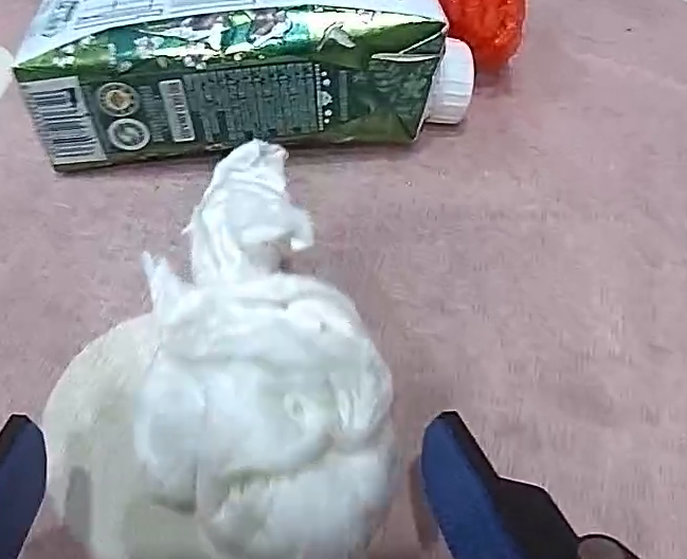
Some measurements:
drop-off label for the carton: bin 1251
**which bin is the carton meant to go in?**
bin 1251

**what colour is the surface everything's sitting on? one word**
Pink

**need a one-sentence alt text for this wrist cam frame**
A gripper reaches for a crumpled white wad, with a green carton lying on its side behind it.

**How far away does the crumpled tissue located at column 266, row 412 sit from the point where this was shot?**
around 10.9 centimeters

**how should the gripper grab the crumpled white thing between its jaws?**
gently, it looks soft

